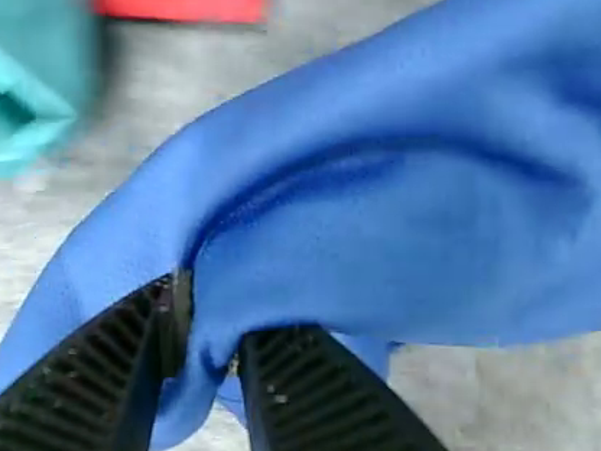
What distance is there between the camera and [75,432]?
0.288 ft

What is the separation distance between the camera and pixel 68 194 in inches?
8.54

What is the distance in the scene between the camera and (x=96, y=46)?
7.76 inches

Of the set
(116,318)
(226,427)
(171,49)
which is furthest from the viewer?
(226,427)

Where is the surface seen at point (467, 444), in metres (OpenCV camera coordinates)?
(0.066, 0.088, 0.282)

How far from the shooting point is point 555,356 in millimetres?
267

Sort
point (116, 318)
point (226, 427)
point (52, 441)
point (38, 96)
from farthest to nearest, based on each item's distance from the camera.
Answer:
point (226, 427) > point (38, 96) > point (116, 318) > point (52, 441)

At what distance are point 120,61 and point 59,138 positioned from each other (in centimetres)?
3.9

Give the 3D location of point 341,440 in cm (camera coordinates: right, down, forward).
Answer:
(0.5, 2.8, 9.0)

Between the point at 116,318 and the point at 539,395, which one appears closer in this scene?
the point at 116,318

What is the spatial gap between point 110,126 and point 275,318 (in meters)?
0.12

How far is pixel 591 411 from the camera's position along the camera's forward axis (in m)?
0.28

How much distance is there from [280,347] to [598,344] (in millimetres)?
196

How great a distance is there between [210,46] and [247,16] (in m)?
0.02

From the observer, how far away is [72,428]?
0.09 m

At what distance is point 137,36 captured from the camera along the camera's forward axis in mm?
198

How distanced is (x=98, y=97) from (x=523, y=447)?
0.712 feet

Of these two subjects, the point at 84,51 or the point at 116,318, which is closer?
the point at 116,318

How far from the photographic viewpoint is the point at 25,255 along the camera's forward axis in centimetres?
22.5

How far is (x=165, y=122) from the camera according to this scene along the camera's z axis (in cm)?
21.0

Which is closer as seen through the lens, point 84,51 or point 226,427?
point 84,51

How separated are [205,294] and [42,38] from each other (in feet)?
0.26

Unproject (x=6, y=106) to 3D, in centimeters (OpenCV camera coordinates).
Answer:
(-7.3, -3.0, 15.6)
